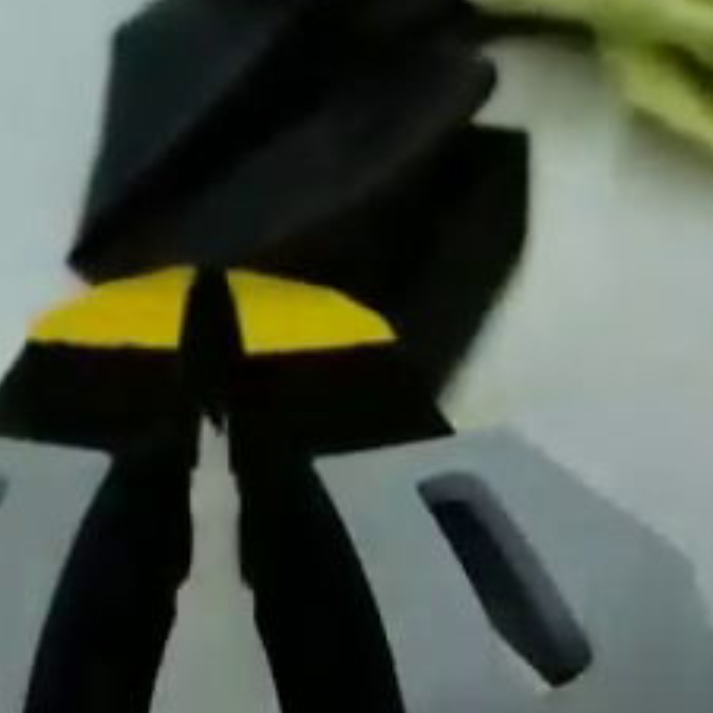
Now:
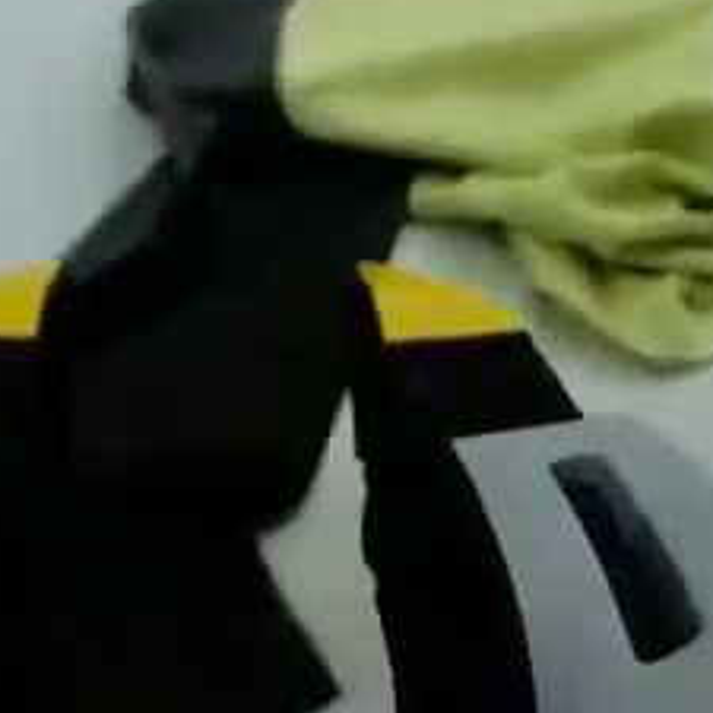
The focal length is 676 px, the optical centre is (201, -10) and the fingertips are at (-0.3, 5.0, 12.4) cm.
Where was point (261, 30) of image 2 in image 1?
out of view
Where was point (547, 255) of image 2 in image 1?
[646, 67]
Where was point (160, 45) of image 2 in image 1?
out of view
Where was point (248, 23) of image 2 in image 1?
out of view
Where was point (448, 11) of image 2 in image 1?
out of view
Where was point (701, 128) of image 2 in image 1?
out of view
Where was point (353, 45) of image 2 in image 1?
out of view
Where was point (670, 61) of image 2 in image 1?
out of view
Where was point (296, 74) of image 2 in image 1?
out of view
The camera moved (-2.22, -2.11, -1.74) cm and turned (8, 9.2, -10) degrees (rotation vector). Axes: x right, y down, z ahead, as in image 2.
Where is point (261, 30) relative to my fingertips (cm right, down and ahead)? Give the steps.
Same point in image 1: out of view, so can't triangulate
Estimated depth ≈ 27.5 cm
Right of the camera = (x − centre x) × depth / focal length = (261 − 201) × 27.5 / 676 = 2.4 cm
Down from the camera = (y − centre y) × depth / focal length = (30 − (-10)) × 27.5 / 676 = 1.6 cm
Offset = (right, down, depth) − fingertips = (2.4, 1.6, 27.5) − (-0.3, 5.0, 12.4) = (2.7, -3.4, 15.1) cm
Is that point where the fingertips would close? no
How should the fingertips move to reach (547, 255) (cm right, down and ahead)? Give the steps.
Same point in image 1: (646, 67)
Lens distortion: significant, but it mostly cancels in the depth
Without the rotation = (646, 67) rotated by (-8, -9.2, 10) degrees = (489, 218)
Disparity in x = 489 − 547 = -58 px
Pixels from centre = 489 − 201 = 288 px
Depth = (focal length × move right − pixels from centre × move ahead) / disparity = (676 × (-2.22) − 288 × (-1.74)) / (-58) = (-1500.72 − (-501.12)) / (-58) = -999.6 / (-58) = 17.2 cm
Right of the camera ≈ 10.4 cm
Down from the camera ≈ 8.0 cm
Offset = (right, down, depth) − fingertips = (10.4, 8.0, 17.2) − (-0.3, 5.0, 12.4) = (10.7, 3.0, 4.8) cm
Is that point where the fingertips would close? no
